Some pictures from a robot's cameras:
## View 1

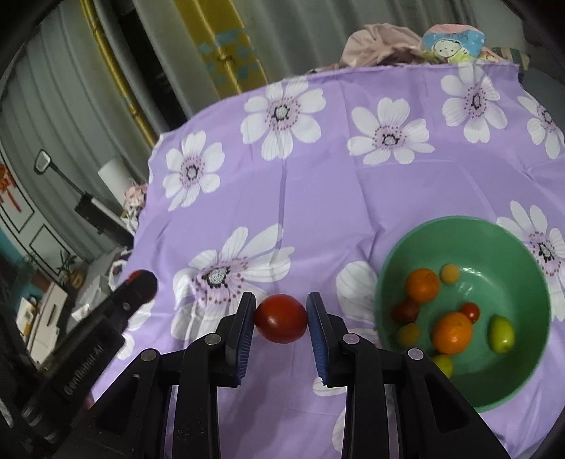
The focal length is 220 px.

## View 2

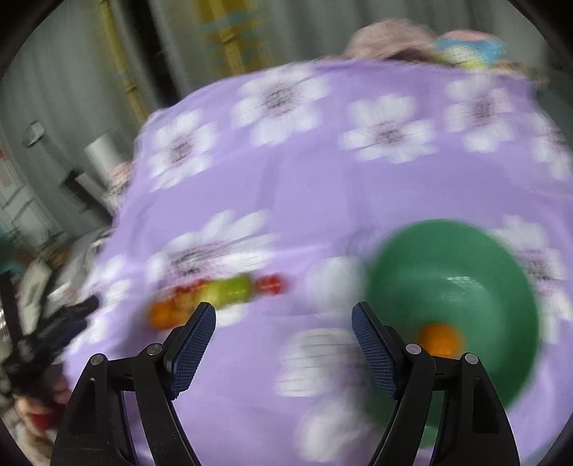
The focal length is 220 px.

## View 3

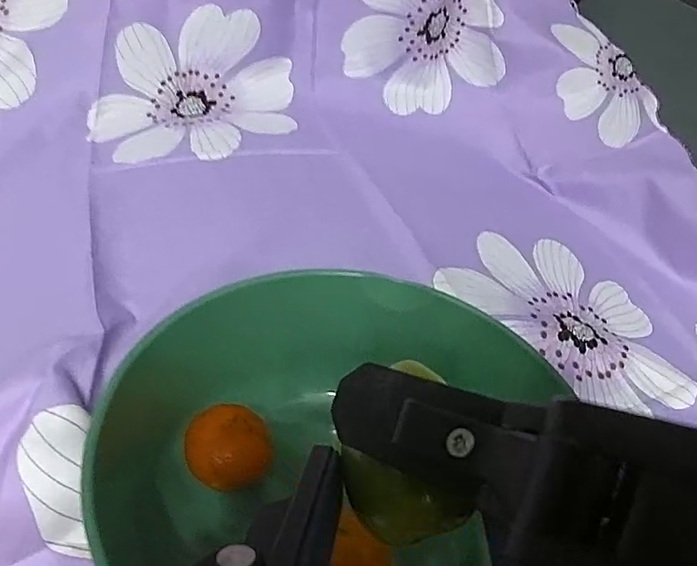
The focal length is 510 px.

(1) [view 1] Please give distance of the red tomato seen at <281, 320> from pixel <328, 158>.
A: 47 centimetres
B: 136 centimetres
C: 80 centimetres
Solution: A
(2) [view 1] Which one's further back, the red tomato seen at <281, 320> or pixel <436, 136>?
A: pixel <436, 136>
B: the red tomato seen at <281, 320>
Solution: A
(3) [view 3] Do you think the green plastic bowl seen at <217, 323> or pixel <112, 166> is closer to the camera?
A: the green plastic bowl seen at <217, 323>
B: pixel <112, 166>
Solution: A
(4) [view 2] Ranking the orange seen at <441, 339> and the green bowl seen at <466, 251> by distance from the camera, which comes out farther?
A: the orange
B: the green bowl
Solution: B
